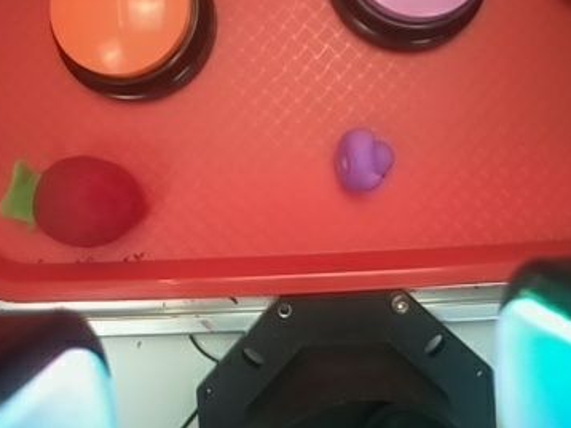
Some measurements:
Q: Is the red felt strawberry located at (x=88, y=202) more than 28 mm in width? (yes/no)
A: yes
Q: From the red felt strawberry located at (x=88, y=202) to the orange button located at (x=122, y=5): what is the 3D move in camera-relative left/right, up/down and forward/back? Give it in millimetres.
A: 13 right, 94 up and 6 forward
